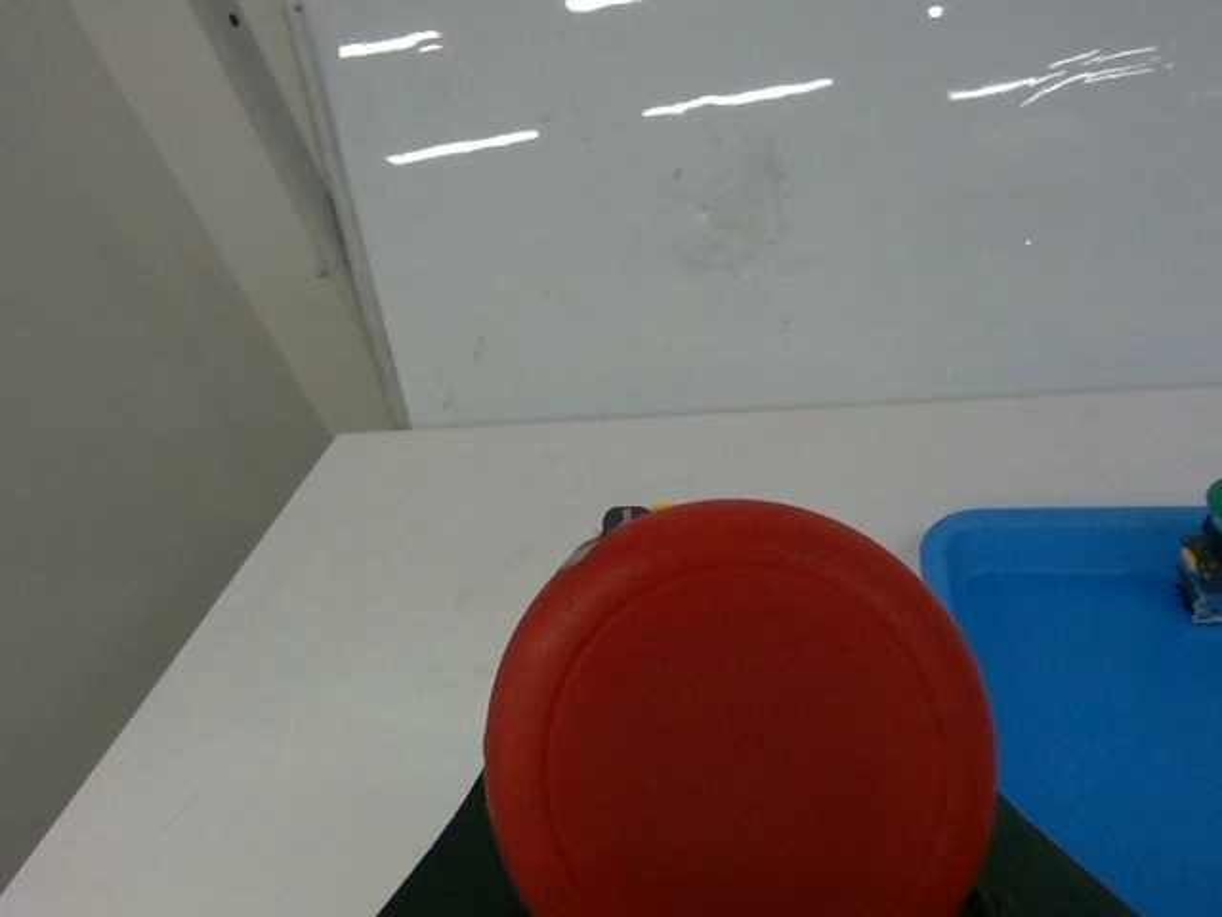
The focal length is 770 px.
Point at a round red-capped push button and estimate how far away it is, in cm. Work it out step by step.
Location: (741, 711)
Opposite edges: (489, 707), (988, 707)
Span in the image = 988 - 489 = 499 px
Real span ~ 3.8 cm
Depth = focal length * real span / span in the image = 770 * 3.8 / 499 = 5.9 cm
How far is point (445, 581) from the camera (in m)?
0.550
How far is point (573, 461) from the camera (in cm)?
62.0
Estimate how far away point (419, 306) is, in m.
0.681
